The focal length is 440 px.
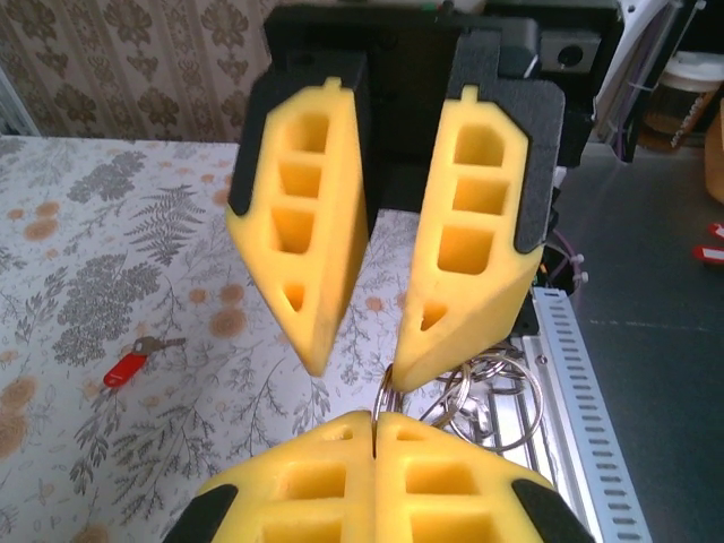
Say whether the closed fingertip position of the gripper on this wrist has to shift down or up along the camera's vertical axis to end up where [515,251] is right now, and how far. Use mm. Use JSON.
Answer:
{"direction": "up", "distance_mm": 39}

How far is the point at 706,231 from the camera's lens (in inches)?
23.57

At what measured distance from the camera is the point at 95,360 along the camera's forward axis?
44.6 cm

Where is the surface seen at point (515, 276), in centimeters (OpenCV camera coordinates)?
(3.0, 0.1, 8.9)

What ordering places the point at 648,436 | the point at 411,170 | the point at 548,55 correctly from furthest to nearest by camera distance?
the point at 648,436, the point at 411,170, the point at 548,55

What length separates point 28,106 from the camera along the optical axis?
0.748 meters

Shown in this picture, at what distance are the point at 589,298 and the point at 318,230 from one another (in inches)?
19.80

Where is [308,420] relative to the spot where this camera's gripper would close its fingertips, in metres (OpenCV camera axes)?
(-0.056, 0.104, 0.318)

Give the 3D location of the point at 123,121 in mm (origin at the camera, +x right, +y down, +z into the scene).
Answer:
(-422, -262, 761)

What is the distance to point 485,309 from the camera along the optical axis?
0.295 feet

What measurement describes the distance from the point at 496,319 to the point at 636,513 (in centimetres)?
38.6

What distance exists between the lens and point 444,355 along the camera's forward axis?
9.4 centimetres

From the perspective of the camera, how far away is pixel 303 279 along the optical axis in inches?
3.78

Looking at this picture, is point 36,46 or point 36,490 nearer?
point 36,490

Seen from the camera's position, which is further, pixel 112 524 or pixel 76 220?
pixel 76 220

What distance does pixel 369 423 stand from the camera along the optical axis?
8.4 centimetres

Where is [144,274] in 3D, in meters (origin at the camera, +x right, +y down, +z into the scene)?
(-0.265, 0.003, 0.524)

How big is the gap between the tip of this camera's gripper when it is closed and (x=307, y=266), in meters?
0.039

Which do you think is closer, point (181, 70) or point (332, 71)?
point (332, 71)

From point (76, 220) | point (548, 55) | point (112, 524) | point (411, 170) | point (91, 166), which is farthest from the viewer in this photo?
point (91, 166)

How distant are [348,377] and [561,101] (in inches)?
14.90

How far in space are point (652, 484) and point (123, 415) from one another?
48.1 cm

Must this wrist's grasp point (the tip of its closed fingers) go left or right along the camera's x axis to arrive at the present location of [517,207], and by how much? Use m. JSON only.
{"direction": "right", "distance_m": 0.030}

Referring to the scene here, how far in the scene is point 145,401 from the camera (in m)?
0.419

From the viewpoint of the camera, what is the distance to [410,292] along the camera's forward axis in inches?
3.57

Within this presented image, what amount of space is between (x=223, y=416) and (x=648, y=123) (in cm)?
75.7

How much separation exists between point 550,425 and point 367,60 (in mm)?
400
